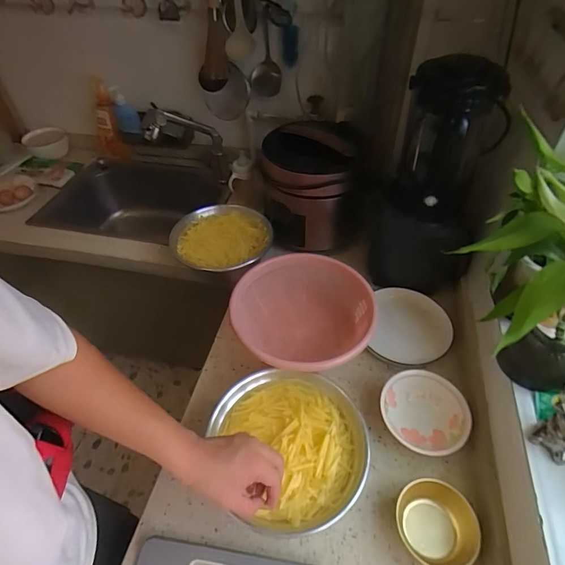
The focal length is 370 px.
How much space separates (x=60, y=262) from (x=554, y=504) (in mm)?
1168

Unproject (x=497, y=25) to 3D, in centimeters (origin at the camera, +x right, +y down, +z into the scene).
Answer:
(43.7, -52.1, 75.9)

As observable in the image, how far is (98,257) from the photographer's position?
1.02m

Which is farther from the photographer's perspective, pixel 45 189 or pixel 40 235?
pixel 45 189

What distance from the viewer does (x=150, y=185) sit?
136.3cm

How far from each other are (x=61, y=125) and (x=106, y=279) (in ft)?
2.08

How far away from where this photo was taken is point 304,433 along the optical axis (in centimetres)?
60.3

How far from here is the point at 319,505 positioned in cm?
54.1

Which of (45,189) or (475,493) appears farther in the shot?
(45,189)

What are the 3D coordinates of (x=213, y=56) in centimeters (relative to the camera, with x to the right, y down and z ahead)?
(-17.9, -58.3, 96.7)

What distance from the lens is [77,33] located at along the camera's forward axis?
1.06m

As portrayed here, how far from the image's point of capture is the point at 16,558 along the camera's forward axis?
0.30m

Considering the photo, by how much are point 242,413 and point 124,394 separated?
0.806 ft

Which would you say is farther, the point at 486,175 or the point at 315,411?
the point at 486,175

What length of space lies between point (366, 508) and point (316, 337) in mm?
340

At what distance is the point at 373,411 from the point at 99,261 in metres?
0.81

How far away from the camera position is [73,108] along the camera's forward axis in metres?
1.23

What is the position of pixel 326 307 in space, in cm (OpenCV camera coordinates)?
(10.0, 5.7, 84.4)

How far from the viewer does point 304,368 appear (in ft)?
2.15

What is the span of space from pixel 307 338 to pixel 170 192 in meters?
0.84

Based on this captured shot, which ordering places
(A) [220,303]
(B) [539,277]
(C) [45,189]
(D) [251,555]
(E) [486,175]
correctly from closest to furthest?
(B) [539,277] → (D) [251,555] → (E) [486,175] → (A) [220,303] → (C) [45,189]

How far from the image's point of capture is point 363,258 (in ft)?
3.15

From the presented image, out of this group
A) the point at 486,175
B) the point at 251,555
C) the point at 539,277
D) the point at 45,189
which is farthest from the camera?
the point at 45,189
